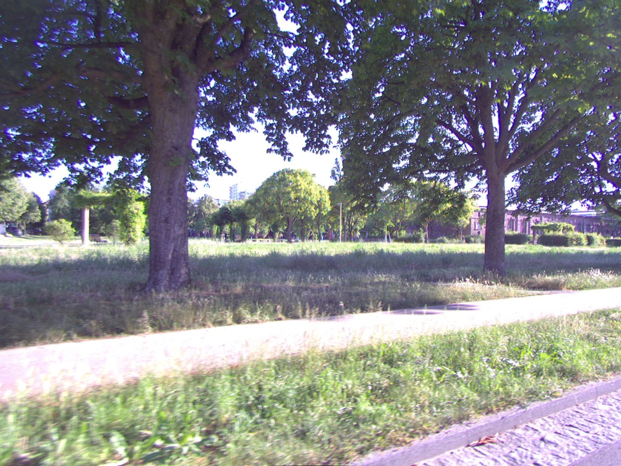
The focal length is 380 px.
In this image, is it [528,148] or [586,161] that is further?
[586,161]

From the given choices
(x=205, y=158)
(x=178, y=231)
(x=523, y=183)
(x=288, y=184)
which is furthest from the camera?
(x=288, y=184)

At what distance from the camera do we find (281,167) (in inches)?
1658

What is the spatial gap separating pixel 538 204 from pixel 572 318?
14729 mm

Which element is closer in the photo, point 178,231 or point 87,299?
point 87,299

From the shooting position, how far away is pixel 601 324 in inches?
244

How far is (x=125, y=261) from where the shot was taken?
38.9 ft

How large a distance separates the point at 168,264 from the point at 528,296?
799 centimetres

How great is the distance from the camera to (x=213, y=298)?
6.76 metres

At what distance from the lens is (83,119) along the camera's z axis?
6591mm

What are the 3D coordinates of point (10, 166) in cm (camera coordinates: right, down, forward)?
(-722, -153, 933)

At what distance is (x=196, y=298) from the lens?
660 cm

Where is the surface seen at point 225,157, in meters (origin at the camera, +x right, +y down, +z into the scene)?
(-2.25, -1.92, 10.18)

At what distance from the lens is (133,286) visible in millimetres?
7168

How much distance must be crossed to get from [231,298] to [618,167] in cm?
2377

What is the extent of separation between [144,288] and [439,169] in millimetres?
11140

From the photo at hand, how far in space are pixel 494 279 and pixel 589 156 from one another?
491 inches

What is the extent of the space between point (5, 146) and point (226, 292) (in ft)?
19.9

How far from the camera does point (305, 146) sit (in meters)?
10.0

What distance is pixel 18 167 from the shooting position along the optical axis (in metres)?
9.68

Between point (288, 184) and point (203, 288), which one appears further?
point (288, 184)

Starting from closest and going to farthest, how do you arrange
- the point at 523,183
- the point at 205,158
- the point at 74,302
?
the point at 74,302 < the point at 205,158 < the point at 523,183

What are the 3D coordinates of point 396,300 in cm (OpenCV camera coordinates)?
(173, 131, 763)
